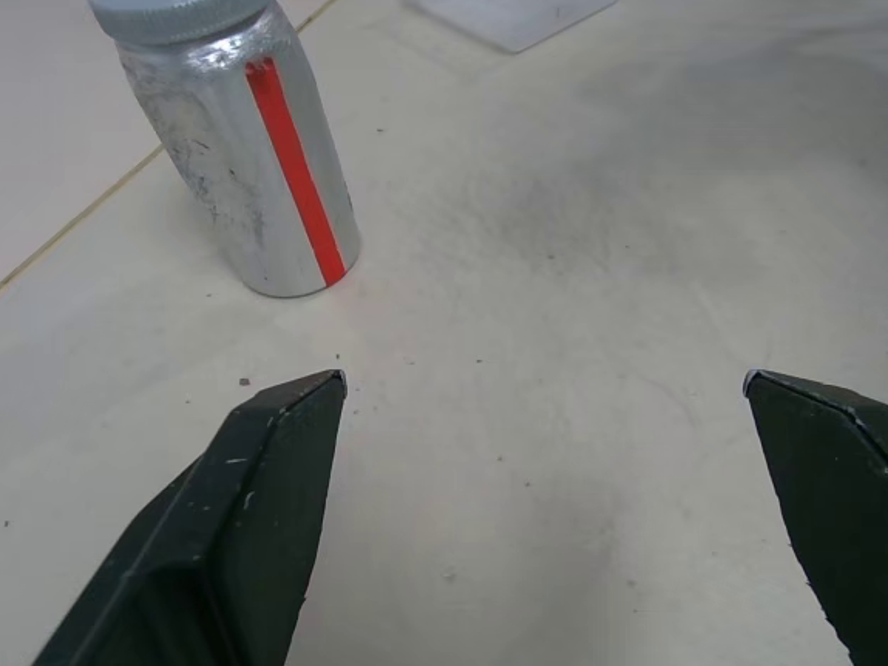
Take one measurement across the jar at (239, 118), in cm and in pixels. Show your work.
Physical size ~ 5.2 cm
Opposite edges: (170, 155), (315, 80)
Size in pixels = sqrt((315 - 170)**2 + (155 - 80)**2) = 163 px
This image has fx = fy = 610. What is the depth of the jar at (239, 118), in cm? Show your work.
Distance = focal length * physical size / size in pixels = 610 * 5.2 / 163 = 19.5 cm
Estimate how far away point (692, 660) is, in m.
0.153
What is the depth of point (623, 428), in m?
0.195
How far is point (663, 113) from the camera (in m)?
0.289
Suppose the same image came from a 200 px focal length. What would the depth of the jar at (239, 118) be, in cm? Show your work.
Distance = focal length * physical size / size in pixels = 200 * 5.2 / 163 = 6.4 cm
